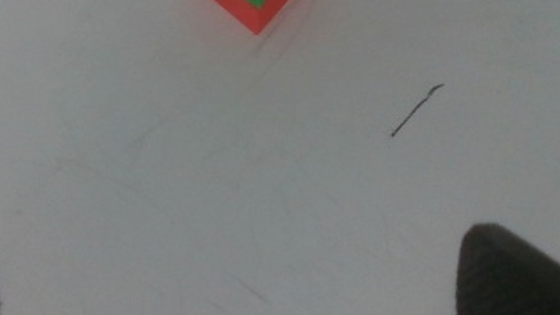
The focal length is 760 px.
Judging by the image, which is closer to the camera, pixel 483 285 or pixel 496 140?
pixel 483 285

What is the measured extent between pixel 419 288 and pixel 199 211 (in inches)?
4.67

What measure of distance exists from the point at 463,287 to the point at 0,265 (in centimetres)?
33.4

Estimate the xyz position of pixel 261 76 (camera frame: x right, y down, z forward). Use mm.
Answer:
(-10, -44, 412)

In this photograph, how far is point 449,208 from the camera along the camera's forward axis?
0.402 metres

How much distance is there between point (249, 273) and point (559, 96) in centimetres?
18.5

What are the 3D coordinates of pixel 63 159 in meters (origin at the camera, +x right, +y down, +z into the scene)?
(-0.118, 0.001, 0.407)

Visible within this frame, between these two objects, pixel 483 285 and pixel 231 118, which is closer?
pixel 483 285

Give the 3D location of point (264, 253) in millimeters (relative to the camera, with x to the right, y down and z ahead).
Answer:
(-8, 50, 400)

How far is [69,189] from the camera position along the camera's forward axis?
40.5 centimetres

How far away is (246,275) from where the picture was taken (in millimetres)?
399

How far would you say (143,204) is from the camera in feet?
1.324

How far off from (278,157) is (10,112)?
150 millimetres

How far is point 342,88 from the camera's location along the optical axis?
411mm

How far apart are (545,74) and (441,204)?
8.8cm

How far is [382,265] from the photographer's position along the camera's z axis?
39.9 cm

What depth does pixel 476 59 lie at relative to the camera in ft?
1.351

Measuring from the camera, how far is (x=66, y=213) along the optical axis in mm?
403

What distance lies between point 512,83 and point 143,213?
20.5 cm

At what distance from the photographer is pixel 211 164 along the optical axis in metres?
0.406

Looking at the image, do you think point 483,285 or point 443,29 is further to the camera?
point 443,29
